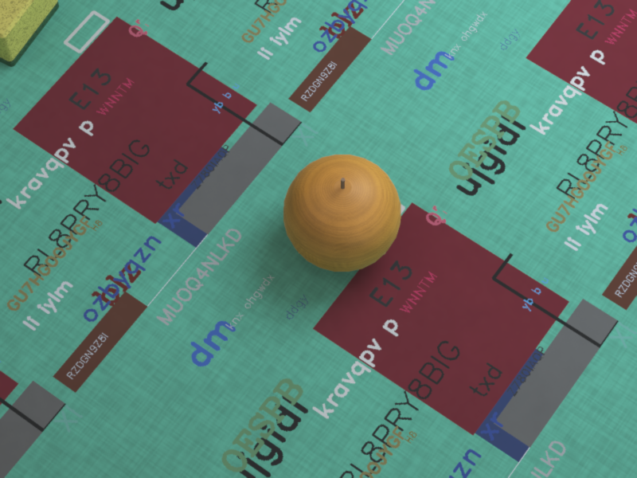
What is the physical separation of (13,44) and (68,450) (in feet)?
0.932

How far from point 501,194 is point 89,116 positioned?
0.280 m

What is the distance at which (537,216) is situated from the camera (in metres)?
1.111

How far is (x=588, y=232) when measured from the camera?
1105 millimetres

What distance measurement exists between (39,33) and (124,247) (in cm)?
17.6

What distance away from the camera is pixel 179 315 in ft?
3.542

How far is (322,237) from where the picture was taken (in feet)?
3.417

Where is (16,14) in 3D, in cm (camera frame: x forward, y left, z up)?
(113.4, 20.1, 14.9)

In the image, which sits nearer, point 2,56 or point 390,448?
point 390,448

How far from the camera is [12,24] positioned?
44.53 inches

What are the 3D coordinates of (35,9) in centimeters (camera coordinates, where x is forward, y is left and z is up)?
(114.9, 19.1, 15.5)

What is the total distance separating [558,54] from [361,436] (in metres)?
0.308

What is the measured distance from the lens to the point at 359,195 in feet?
3.417

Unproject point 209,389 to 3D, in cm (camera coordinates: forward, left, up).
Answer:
(105.7, 6.7, -9.4)

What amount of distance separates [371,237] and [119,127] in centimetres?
20.5

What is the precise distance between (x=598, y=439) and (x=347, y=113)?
0.276 meters

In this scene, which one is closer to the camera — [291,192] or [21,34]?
[291,192]

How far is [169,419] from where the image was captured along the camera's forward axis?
3.440 ft

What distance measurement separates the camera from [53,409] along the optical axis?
3.450ft

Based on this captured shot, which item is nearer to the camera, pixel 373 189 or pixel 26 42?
pixel 373 189

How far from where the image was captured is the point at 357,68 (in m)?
1.161
